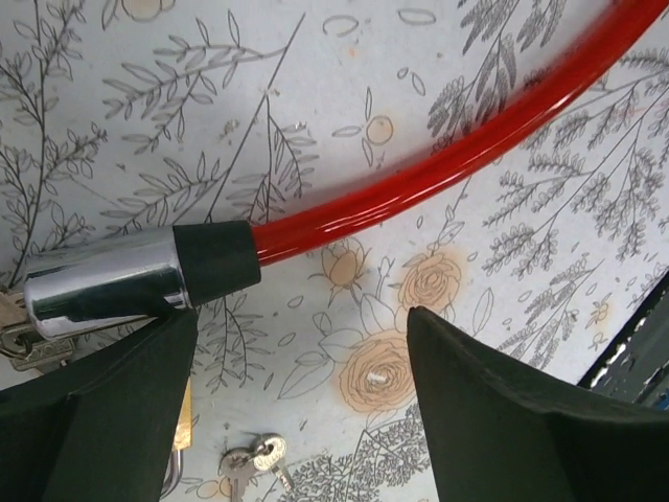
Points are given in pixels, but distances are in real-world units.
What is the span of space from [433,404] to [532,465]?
0.053 m

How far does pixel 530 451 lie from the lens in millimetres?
70

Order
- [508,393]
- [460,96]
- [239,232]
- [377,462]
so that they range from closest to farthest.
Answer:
[508,393] → [239,232] → [460,96] → [377,462]

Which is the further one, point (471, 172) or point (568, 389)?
point (471, 172)

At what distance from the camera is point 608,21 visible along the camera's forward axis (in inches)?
6.25

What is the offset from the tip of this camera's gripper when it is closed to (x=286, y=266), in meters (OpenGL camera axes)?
(-0.005, 0.015, -0.005)

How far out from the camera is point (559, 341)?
21.4 centimetres

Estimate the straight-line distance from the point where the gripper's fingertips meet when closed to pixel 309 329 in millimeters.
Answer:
20

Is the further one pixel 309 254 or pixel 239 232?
pixel 309 254

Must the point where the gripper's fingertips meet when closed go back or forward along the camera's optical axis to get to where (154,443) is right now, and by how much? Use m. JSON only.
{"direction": "back", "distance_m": 0.041}

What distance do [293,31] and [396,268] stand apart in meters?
0.087

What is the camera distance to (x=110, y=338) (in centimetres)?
13.9

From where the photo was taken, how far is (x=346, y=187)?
0.150 meters

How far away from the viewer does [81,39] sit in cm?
11.0

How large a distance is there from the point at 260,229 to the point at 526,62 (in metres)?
0.106

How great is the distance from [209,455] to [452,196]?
0.135 m

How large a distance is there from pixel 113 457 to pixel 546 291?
17.8 centimetres

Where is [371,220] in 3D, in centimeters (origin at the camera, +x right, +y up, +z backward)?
(1.2, 1.0, -14.9)

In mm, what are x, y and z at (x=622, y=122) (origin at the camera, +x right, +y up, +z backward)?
(111, 49, -179)

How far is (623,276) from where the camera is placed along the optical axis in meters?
0.212

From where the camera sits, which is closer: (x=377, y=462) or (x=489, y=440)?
(x=489, y=440)

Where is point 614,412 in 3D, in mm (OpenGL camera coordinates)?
(41, -23, -67)

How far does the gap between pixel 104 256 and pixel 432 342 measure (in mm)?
91

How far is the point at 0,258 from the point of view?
0.122 m

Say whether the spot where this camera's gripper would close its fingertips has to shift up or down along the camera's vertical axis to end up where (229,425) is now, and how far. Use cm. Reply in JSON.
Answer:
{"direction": "down", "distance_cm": 4.7}

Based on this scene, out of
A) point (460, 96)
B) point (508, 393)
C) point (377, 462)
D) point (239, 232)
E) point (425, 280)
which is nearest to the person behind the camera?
point (508, 393)

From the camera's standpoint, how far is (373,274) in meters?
0.166
